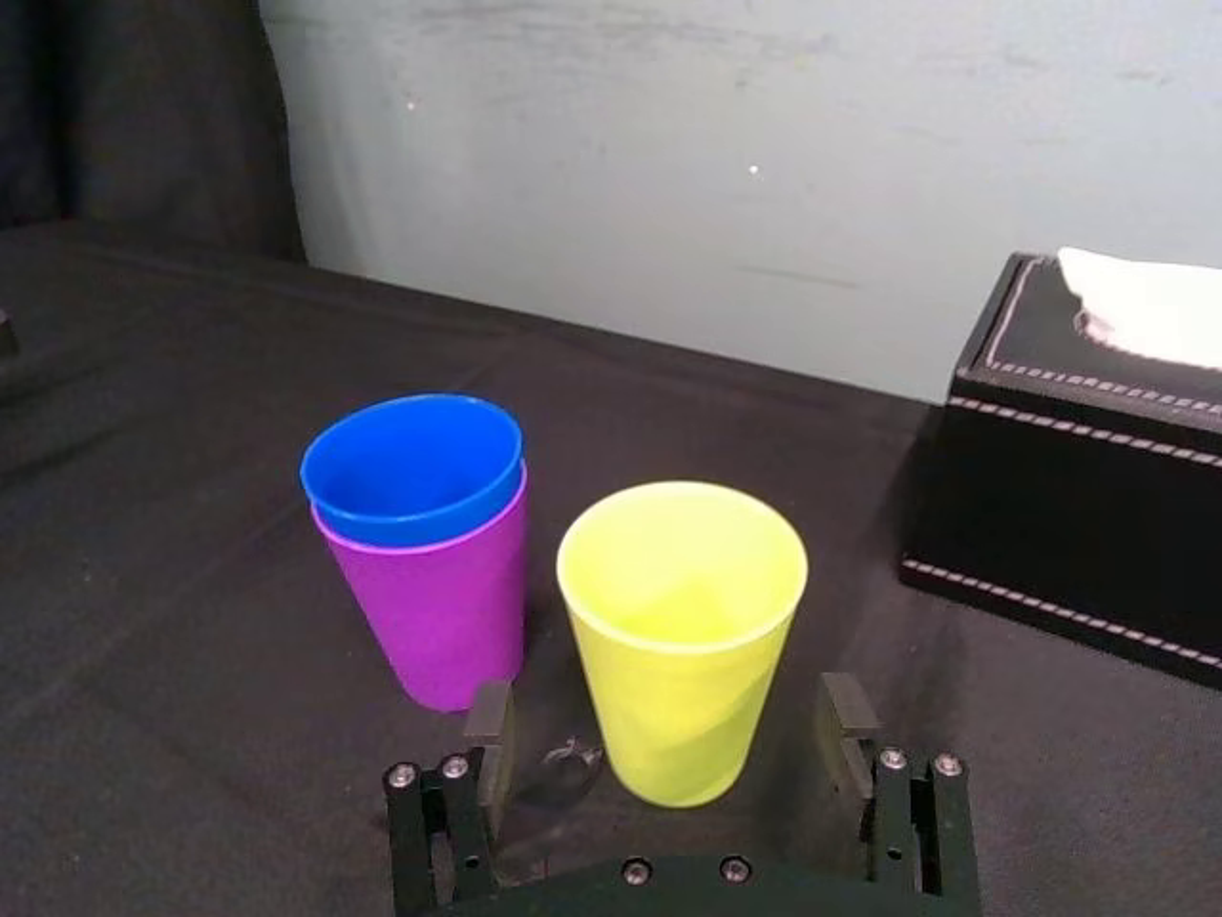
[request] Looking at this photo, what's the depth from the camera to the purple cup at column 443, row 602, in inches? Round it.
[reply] Roughly 9 inches.
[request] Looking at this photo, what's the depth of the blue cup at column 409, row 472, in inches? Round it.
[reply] Roughly 10 inches.
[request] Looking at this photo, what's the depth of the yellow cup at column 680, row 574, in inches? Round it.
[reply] Roughly 9 inches.
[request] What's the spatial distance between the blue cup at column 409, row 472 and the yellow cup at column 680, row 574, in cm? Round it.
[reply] Close to 10 centimeters.
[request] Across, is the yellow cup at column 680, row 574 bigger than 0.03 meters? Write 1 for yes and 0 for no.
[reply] 1
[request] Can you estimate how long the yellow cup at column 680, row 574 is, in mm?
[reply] 90 millimeters or so.
